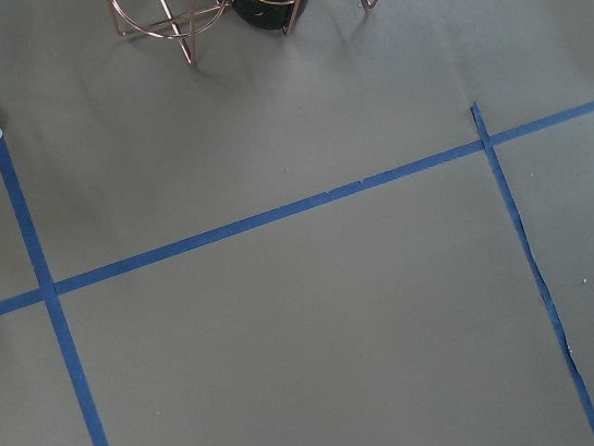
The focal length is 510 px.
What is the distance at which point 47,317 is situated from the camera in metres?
0.38

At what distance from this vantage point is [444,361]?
44.2 centimetres

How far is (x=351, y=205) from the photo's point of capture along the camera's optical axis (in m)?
0.44

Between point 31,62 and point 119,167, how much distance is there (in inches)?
4.16

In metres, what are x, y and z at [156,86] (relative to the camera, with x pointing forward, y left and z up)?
(0.421, 0.115, 0.112)

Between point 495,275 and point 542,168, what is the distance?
11.9cm

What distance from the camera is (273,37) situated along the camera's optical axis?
1.469ft

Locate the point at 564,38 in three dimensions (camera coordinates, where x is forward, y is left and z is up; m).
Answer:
(0.513, -0.274, 0.189)

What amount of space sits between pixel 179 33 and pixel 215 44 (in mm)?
30

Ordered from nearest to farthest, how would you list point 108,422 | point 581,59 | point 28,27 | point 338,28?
point 108,422
point 28,27
point 338,28
point 581,59

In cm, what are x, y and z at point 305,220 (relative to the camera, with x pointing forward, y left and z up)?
(43.3, -0.8, 0.2)

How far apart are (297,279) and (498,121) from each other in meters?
0.25

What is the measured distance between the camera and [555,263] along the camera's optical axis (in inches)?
18.80

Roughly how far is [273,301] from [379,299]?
94 millimetres

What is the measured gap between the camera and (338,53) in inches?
18.07

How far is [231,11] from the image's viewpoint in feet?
1.45

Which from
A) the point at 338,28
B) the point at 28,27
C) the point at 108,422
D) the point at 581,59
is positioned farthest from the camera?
the point at 581,59

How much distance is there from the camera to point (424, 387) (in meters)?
0.43

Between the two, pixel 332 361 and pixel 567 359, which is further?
pixel 567 359

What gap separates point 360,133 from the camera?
17.85 inches

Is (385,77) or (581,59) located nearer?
(385,77)

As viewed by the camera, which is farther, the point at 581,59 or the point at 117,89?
the point at 581,59

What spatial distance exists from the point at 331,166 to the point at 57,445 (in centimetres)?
30.3
